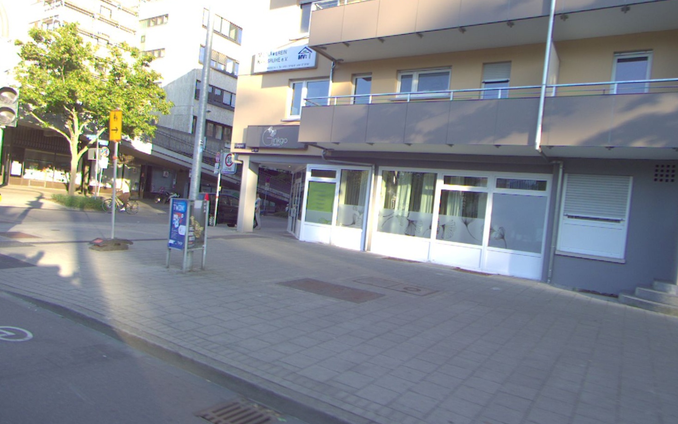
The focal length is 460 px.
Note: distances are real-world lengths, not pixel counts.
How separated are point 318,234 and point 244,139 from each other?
476cm

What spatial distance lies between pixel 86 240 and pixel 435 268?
878 cm

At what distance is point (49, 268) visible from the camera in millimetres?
7622

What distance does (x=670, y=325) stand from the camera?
23.9 feet

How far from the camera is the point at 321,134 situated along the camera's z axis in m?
13.1

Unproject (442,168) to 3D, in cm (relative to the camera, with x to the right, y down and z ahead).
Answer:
(294, -119, 1291)

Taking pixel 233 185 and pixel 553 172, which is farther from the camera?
pixel 233 185

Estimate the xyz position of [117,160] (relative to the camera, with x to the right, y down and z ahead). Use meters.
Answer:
(-21.36, -4.80, 44.14)

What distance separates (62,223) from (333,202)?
9710mm

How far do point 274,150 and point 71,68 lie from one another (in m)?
19.1

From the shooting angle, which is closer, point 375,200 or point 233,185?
point 375,200

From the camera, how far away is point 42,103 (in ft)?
76.8

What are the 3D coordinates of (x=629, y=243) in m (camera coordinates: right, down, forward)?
(6.54, 0.68, 10.18)

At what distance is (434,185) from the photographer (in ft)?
44.3

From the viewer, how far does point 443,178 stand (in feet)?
42.5

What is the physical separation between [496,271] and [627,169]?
3802 mm

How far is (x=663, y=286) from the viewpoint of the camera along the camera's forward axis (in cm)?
872

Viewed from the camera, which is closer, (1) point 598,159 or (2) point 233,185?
(1) point 598,159

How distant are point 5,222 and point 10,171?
27186 millimetres

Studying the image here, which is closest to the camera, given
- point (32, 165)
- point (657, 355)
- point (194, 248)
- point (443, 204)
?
point (657, 355)

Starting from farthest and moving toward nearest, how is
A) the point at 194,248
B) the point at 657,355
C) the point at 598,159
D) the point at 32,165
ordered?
the point at 32,165 > the point at 598,159 > the point at 194,248 > the point at 657,355

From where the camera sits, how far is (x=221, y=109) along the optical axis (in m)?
49.1

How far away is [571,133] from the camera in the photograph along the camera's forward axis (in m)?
9.56
